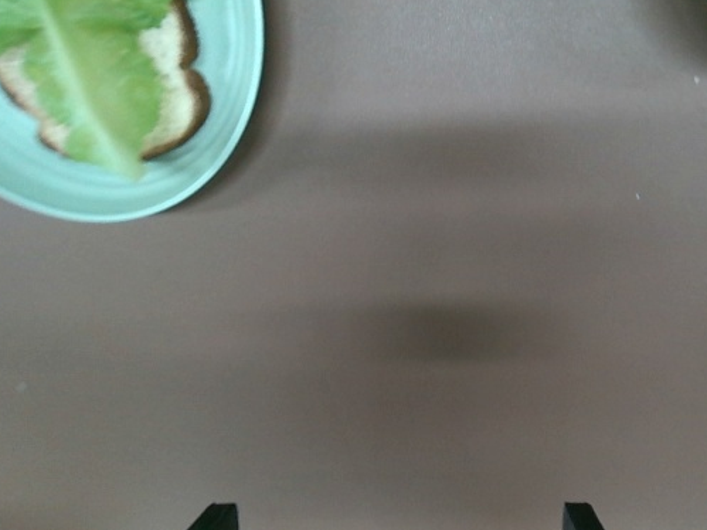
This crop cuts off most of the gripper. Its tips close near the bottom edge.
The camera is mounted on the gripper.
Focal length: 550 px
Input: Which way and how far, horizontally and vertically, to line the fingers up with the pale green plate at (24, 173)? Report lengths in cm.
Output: left: 21.0 cm, up: 12.2 cm
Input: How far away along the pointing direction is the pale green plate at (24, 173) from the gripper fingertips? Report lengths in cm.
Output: 13.7 cm
